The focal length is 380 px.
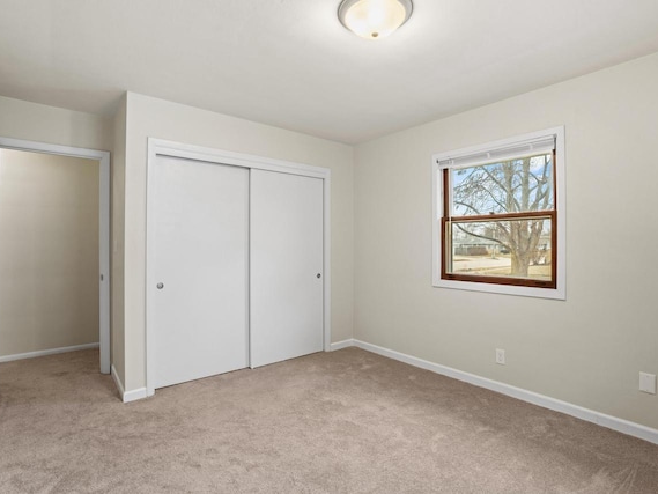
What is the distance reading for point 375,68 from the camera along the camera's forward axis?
2.55 m

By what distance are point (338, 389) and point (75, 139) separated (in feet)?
10.4

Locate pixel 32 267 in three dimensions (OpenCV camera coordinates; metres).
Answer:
(-3.21, 0.23, 4.04)

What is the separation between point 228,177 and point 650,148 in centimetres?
315

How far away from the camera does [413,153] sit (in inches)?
149

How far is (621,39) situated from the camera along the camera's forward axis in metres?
2.19

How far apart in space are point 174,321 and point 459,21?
298cm

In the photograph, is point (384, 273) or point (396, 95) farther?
point (384, 273)

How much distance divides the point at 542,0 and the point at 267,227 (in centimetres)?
276

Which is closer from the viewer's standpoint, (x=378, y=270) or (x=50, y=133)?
(x=50, y=133)

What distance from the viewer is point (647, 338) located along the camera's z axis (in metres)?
2.39

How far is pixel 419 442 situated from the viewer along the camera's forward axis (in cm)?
232

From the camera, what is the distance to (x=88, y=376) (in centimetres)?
341

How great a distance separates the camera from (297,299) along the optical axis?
13.3ft

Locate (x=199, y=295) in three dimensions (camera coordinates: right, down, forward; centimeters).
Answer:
(-117, 44, 337)

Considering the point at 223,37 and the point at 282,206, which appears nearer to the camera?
the point at 223,37

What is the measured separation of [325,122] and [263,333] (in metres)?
2.17

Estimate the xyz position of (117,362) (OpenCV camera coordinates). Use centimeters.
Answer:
(-179, 98, 317)

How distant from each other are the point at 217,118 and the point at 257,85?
29.8 inches

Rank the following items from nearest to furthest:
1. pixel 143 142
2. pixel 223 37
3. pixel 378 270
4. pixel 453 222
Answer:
pixel 223 37
pixel 143 142
pixel 453 222
pixel 378 270

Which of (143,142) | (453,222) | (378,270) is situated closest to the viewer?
(143,142)

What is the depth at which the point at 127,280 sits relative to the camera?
2.91 metres

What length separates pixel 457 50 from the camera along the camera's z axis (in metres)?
2.31
